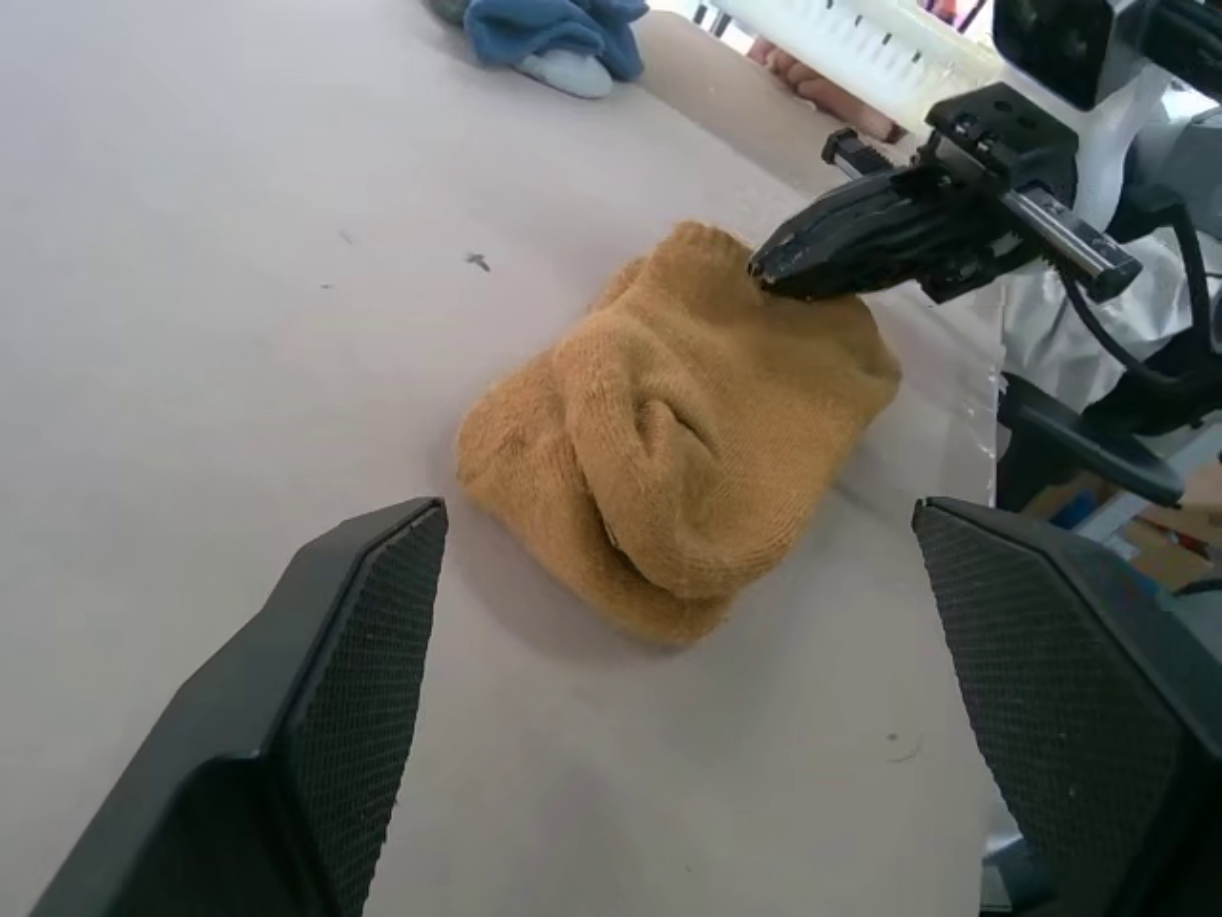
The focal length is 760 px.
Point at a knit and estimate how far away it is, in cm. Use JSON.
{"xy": [663, 449], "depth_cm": 15.7}
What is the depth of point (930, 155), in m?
0.234
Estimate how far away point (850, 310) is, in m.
0.252
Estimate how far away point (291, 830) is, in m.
0.059
